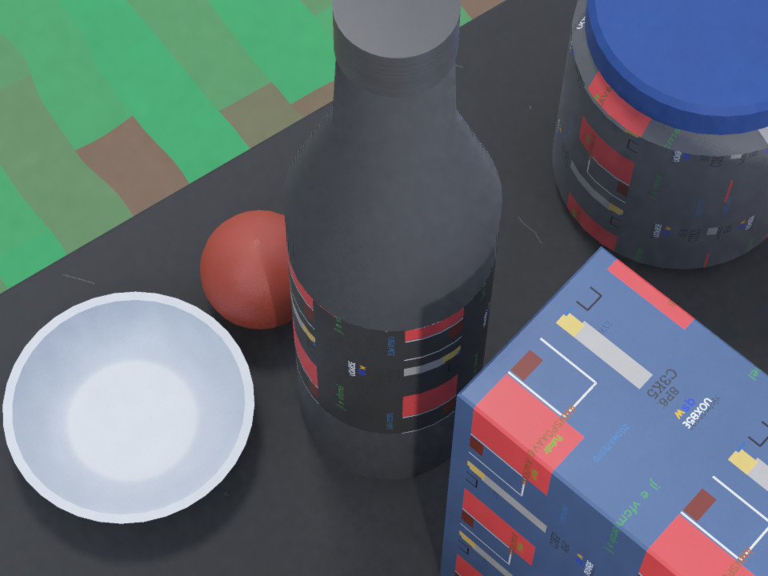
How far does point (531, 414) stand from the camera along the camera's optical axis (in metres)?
0.52

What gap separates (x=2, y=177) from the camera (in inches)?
67.69

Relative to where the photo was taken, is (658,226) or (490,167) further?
(658,226)

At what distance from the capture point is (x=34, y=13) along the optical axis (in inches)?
70.59

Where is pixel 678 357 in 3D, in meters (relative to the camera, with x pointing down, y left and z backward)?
(0.018, -0.076, -0.526)

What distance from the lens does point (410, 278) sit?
53.9cm

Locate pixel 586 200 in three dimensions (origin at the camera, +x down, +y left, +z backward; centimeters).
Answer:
(-3.0, -6.8, -68.6)

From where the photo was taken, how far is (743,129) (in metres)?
0.62

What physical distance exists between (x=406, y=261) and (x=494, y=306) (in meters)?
0.16

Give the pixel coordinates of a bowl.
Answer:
[128, 407]

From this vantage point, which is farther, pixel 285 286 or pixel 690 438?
pixel 285 286

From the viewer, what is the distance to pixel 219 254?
66.3 cm

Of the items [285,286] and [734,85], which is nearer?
[734,85]

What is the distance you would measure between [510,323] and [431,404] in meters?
0.08

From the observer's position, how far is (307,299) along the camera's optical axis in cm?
57.2

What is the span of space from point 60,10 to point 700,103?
125.8cm

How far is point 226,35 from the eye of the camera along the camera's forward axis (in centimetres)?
178.4

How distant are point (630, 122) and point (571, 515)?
155 millimetres

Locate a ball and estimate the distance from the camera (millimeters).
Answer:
(249, 270), 658 millimeters
